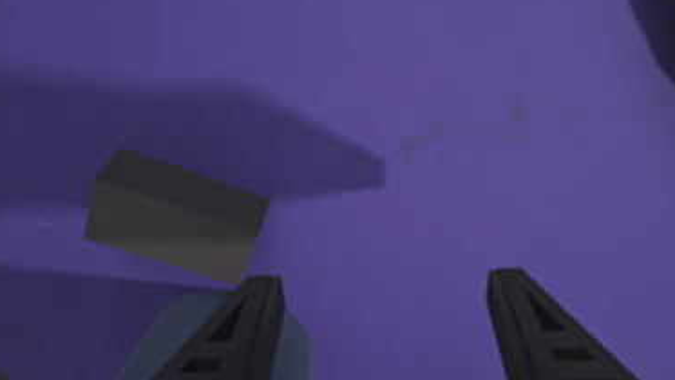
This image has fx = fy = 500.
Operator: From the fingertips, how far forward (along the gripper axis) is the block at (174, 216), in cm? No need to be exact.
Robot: roughly 3 cm
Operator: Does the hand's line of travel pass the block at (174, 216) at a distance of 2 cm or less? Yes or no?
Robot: no
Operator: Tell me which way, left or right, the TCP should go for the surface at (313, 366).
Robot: left
